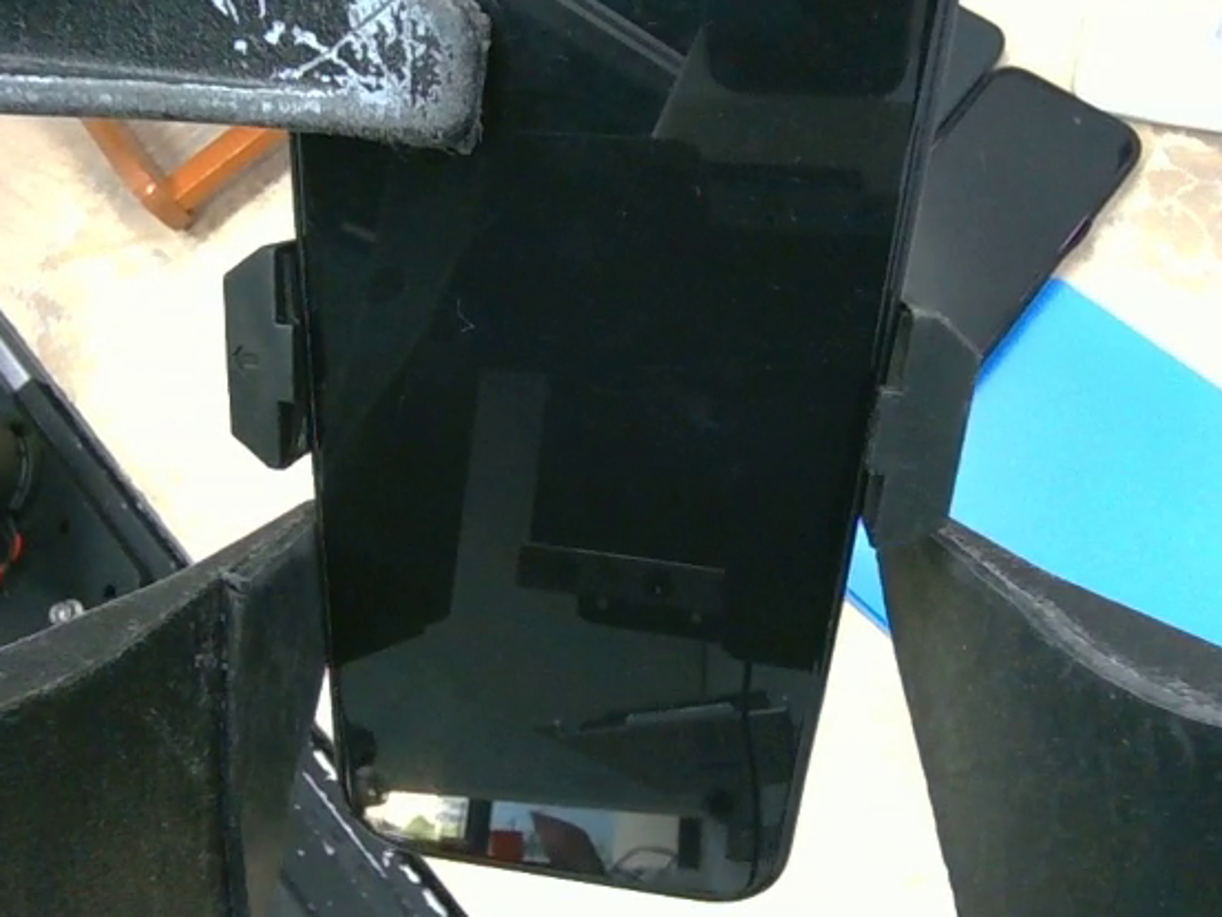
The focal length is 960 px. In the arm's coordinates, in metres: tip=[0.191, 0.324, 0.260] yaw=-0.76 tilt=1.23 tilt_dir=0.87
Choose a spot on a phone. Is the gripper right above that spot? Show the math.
Phone: pixel (599, 292)
Spot straight below the gripper: (610, 518)
Error right in the image ≈ 0.007 m
Error up in the image ≈ 0.015 m
Image right, in the arm's axes = (cos(yaw), sin(yaw)) = (cos(-0.76), sin(-0.76)) = (0.725, -0.689)
Image up, in the arm's axes = (-sin(yaw), cos(yaw)) = (0.689, 0.725)
Move = error right × image right + error up × image up = 0.007 × (0.725, -0.689) + 0.015 × (0.689, 0.725) = (0.015, 0.006) m
Target = tip + move = (0.191, 0.324) + (0.015, 0.006) = (0.206, 0.330) m
Distance to move = √(0.015² + 0.006²) = 0.016 m
Lined up (within 0.02 m)? 0.016 < 0.02, so yes
